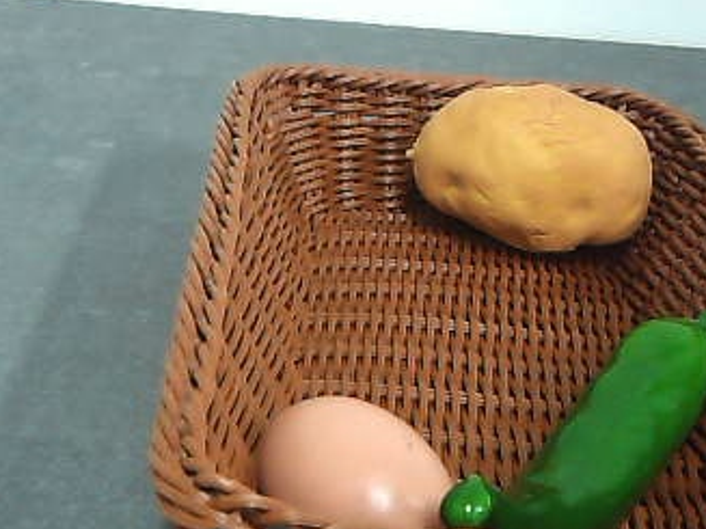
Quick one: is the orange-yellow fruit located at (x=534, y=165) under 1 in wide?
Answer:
nope
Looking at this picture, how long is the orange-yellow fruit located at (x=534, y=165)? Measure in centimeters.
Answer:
9.2 cm
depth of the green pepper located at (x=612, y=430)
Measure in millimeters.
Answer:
273 mm
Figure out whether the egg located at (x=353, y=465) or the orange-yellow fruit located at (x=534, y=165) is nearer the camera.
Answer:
the egg
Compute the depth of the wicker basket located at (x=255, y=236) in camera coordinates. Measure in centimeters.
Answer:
32.8 cm
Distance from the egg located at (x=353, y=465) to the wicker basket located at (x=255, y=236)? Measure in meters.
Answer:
0.111 m
